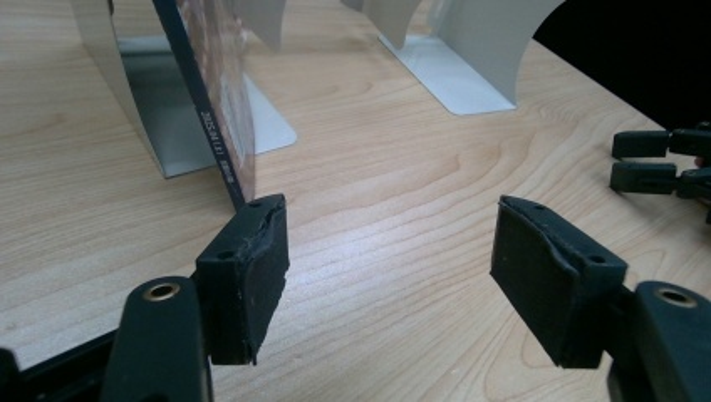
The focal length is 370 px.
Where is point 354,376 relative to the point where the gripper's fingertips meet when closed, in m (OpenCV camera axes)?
(-0.010, 0.063, 0.033)

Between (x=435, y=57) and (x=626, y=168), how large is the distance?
20.0cm

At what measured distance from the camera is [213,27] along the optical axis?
6.13 inches

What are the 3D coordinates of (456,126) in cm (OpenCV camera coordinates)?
(8.3, -6.2, 29.9)

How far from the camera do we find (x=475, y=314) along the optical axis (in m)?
0.182

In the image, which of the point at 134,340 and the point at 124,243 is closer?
the point at 134,340

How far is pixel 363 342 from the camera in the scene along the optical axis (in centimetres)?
15.7

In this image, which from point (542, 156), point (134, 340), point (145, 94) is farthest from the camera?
point (542, 156)

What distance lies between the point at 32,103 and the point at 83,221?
0.089 metres

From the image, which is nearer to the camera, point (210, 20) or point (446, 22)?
point (210, 20)

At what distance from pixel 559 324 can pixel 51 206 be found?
19.5 cm

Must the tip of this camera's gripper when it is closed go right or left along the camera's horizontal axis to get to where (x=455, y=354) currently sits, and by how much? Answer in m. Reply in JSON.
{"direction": "right", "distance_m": 0.036}

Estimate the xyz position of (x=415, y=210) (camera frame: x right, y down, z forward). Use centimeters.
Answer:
(3.6, 0.5, 22.0)

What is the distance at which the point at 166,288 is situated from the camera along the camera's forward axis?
66mm

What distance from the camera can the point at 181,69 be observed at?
4.53 inches

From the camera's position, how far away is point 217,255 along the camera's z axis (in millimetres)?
68

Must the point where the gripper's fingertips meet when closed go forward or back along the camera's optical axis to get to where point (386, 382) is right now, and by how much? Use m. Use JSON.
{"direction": "forward", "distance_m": 0.035}

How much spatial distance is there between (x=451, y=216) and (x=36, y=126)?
0.756 feet

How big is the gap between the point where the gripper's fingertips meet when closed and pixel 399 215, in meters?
0.101

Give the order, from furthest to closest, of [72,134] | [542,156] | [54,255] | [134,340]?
[542,156]
[72,134]
[54,255]
[134,340]

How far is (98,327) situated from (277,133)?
140 millimetres

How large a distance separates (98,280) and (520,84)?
16.09 inches

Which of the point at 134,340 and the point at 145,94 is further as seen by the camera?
the point at 145,94

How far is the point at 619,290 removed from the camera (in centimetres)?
6.5

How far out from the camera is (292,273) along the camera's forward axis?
0.556 feet

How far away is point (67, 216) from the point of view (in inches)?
6.18

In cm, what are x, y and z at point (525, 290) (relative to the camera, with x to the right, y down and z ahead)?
(3.9, 2.1, 8.3)
